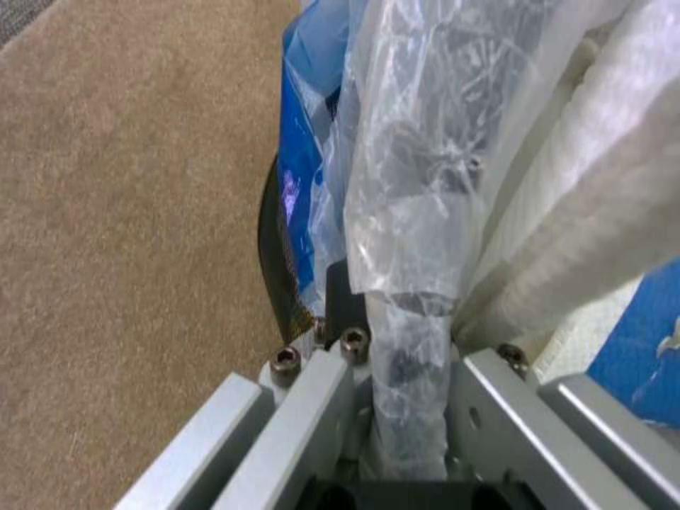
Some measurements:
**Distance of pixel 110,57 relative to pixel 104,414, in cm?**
About 30.4 cm

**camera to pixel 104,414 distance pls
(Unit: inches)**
About 11.8 in

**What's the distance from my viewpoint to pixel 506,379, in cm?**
About 8.2 cm

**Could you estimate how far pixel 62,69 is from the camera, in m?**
About 0.377 m

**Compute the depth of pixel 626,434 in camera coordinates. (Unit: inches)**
About 2.7 in

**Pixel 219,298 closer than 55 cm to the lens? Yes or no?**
Yes

